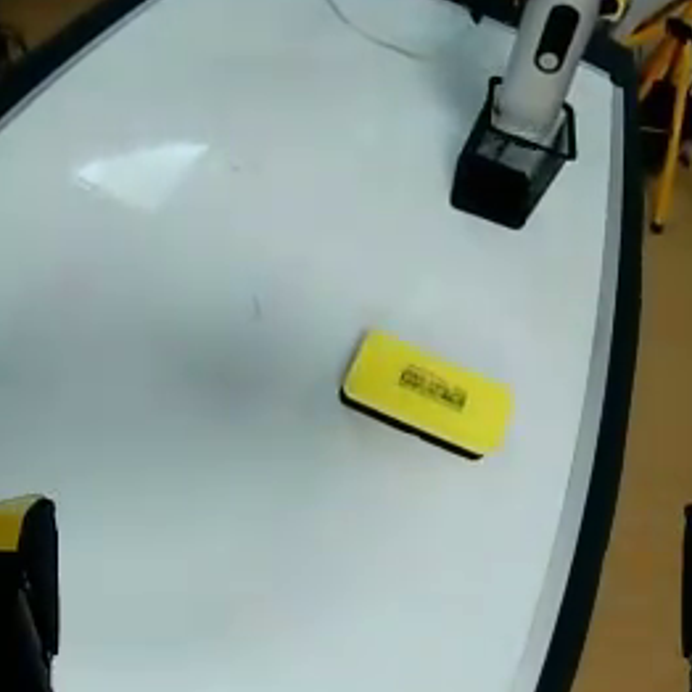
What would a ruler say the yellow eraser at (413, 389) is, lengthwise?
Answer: 11.1 centimetres
